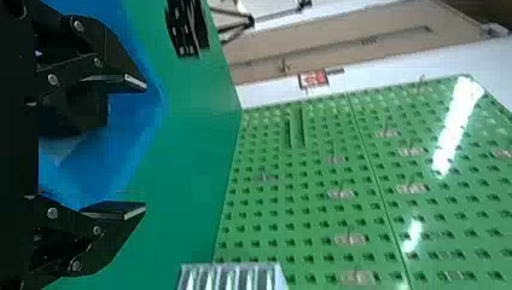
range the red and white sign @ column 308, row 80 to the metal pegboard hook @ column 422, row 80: 61.8 centimetres.
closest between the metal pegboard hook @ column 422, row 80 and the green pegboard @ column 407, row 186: The green pegboard.
